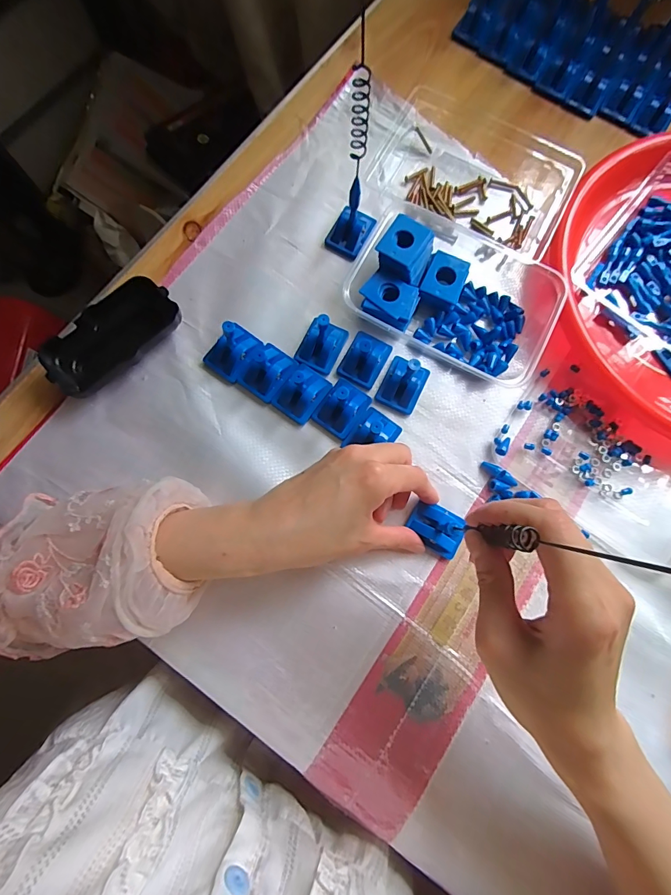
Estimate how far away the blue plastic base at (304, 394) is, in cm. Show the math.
Edges: (316, 372), (285, 415)
True size ≈ 4.4 cm
Apparent size = √((316 − 285)² + (415 − 372)²) = 53 px
Focal length ≈ 400 px
Distance = focal length × true size / apparent size = 400 × 4.4 / 53 = 33.2 cm
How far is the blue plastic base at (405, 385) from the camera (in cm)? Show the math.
Edges: (415, 359), (391, 409)
True size ≈ 4.7 cm
Apparent size = √((415 − 391)² + (409 − 359)²) = 55 px
Distance = focal length × true size / apparent size = 400 × 4.7 / 55 = 34.2 cm
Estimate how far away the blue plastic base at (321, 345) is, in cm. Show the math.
Edges: (325, 314), (300, 363)
True size ≈ 4.6 cm
Apparent size = √((325 − 300)² + (363 − 314)²) = 55 px
Distance = focal length × true size / apparent size = 400 × 4.6 / 55 = 33.5 cm
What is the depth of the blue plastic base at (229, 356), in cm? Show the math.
Edges: (245, 329), (214, 374)
True size ≈ 4.4 cm
Apparent size = √((245 − 214)² + (374 − 329)²) = 55 px
Distance = focal length × true size / apparent size = 400 × 4.4 / 55 = 32.0 cm
